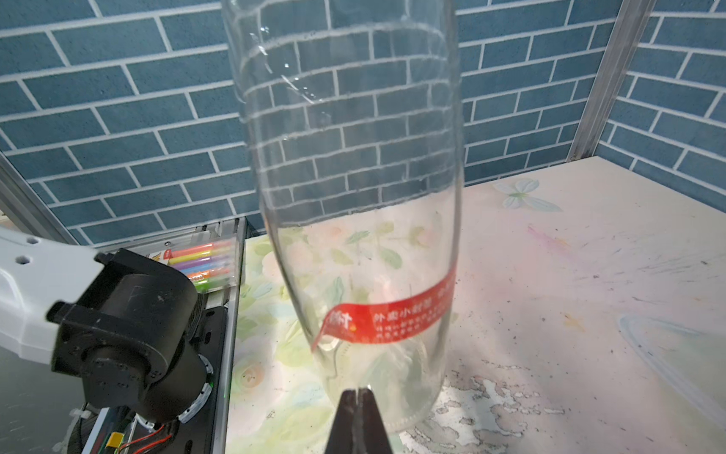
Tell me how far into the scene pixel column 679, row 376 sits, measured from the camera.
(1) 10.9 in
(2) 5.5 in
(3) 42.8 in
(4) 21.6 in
1
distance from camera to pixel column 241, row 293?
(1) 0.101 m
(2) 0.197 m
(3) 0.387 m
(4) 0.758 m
3
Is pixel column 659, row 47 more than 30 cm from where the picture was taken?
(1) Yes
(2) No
1
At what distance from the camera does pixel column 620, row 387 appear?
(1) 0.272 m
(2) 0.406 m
1
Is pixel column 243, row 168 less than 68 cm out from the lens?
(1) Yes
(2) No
1
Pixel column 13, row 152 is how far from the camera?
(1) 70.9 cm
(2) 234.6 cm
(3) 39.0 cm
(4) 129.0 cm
3
